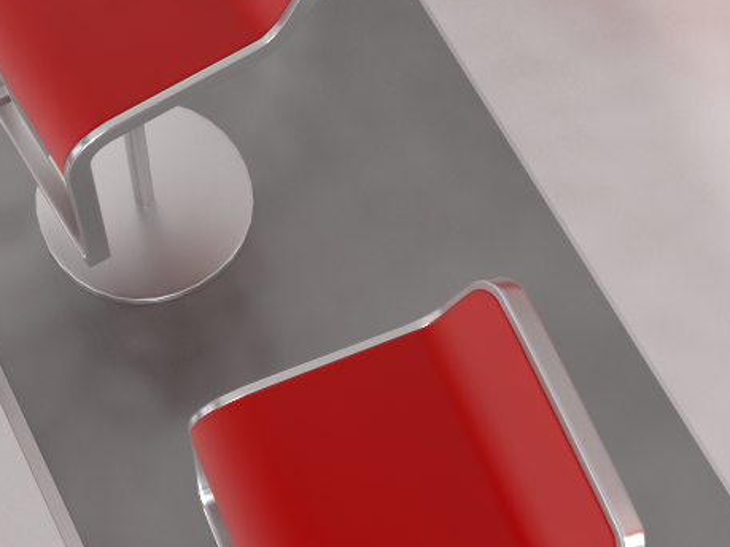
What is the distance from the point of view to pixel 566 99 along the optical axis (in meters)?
2.86

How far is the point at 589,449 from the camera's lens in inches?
67.2

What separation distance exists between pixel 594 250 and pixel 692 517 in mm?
527

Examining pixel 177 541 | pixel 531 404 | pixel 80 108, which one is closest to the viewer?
pixel 531 404

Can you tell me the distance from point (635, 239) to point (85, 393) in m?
1.08

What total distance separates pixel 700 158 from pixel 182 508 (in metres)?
1.21

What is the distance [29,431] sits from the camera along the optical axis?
2505 mm

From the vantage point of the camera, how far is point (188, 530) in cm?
248

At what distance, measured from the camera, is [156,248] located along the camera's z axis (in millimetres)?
2658

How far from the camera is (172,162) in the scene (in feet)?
8.94

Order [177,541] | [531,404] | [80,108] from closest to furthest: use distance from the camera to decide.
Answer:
[531,404] < [80,108] < [177,541]

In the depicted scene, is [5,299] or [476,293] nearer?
[476,293]

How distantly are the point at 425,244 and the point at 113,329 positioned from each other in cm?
61

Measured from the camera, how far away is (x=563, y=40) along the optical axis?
2.90 m

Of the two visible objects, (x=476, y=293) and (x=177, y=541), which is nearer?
(x=476, y=293)

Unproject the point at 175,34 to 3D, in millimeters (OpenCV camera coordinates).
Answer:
(-268, -339, 1997)

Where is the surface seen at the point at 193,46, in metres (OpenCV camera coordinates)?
(-0.24, -0.32, 1.99)

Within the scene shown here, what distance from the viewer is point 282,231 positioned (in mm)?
2703

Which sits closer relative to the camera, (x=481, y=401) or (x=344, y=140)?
(x=481, y=401)

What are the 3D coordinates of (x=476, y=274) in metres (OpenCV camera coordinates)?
(0.21, 0.00, 2.70)

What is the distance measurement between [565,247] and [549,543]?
1.07 metres

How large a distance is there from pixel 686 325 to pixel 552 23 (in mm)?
672

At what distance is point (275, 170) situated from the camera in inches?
108
